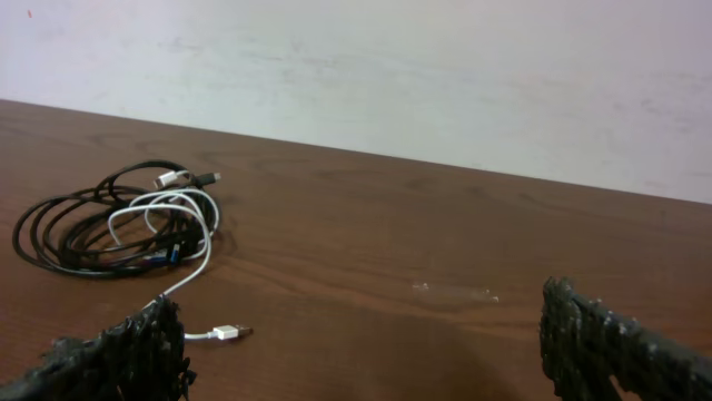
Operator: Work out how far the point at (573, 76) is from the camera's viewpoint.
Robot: 51.0 centimetres
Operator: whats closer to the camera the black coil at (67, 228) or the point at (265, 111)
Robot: The black coil at (67, 228)
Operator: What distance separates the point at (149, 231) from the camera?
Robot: 39.8 centimetres
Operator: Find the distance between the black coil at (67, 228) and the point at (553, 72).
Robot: 64.8 centimetres
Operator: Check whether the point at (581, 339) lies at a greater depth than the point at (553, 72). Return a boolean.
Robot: False
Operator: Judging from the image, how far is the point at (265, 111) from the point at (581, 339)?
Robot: 61.1 centimetres
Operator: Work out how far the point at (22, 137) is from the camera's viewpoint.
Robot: 58.2 centimetres
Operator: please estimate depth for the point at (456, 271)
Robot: 37.6 centimetres
